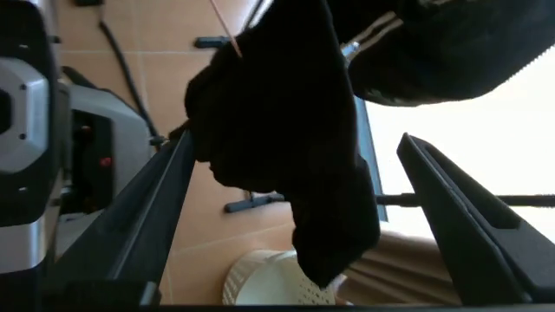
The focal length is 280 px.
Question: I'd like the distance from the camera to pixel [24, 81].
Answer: Around 331 millimetres.

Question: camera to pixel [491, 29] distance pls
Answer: Around 502 millimetres.

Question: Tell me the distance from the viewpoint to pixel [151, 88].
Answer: Around 1152 millimetres.

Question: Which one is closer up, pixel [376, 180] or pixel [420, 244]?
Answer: Pixel [420, 244].

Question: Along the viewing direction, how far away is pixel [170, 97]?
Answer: Around 1177 millimetres.

